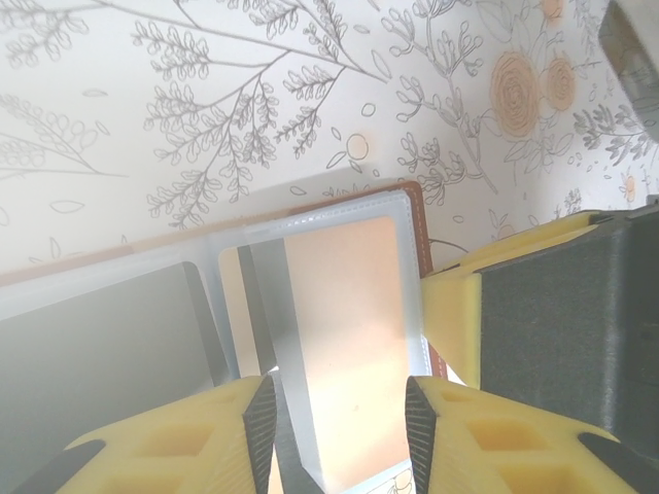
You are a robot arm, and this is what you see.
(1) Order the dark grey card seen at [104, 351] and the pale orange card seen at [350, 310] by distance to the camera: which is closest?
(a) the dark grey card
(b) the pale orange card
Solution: a
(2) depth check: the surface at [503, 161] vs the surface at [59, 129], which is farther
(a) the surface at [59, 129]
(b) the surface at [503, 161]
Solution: b
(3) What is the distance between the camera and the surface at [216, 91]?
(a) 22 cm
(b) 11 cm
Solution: b
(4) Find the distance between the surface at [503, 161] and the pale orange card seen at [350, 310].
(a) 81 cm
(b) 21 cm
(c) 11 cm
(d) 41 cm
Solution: c
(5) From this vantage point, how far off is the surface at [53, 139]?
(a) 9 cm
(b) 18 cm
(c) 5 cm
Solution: a
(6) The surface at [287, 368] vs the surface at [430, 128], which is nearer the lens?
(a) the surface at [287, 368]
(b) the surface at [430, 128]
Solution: a
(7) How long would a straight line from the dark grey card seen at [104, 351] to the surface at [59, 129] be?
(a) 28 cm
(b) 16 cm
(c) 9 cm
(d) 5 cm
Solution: d
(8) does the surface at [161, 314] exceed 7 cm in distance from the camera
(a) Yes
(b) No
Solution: a
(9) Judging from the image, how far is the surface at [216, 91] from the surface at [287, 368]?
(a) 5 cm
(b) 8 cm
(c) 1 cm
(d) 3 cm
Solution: b
